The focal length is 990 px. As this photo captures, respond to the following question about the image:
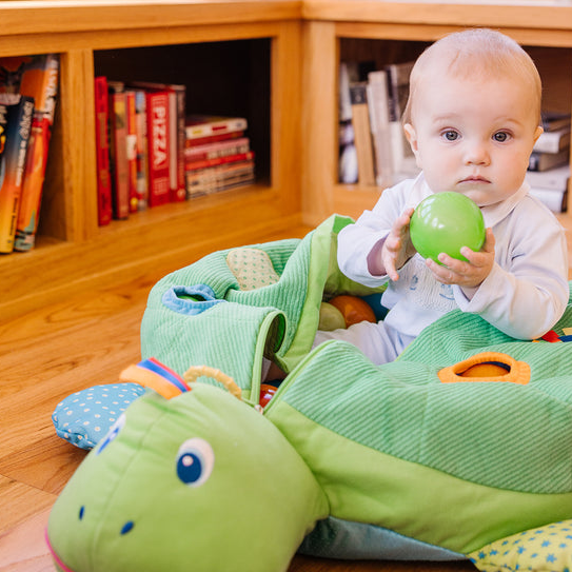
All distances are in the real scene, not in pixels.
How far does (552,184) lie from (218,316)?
41.0 inches

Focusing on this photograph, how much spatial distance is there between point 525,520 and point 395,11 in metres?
1.32

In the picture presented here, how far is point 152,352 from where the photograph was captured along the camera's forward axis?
3.80ft

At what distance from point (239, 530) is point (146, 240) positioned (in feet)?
3.80

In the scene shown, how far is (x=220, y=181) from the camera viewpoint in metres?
2.12

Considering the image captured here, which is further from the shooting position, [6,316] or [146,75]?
[146,75]

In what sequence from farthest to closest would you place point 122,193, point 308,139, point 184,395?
point 308,139
point 122,193
point 184,395

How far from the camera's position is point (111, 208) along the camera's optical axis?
1852 millimetres

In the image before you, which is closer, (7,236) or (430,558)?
(430,558)

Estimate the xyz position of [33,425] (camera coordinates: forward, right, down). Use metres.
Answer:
(1.21, -0.30, 0.17)

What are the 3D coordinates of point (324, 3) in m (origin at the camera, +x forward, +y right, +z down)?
(2.07, 0.08, -0.59)

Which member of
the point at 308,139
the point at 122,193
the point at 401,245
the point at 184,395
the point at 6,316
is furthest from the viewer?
the point at 308,139

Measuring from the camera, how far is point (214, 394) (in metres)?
0.82

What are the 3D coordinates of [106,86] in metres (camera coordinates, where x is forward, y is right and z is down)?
(1.79, -0.32, -0.35)

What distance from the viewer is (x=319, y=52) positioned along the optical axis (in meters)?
2.12

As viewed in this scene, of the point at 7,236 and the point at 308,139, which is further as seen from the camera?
the point at 308,139

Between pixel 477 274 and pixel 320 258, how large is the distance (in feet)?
0.88

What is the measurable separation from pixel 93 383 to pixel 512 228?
59cm

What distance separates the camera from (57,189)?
1.69 m

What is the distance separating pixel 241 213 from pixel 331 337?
909mm

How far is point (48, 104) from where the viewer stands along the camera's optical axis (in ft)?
5.32

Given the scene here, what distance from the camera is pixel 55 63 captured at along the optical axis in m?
1.62

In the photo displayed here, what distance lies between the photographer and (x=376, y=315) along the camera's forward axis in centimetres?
132
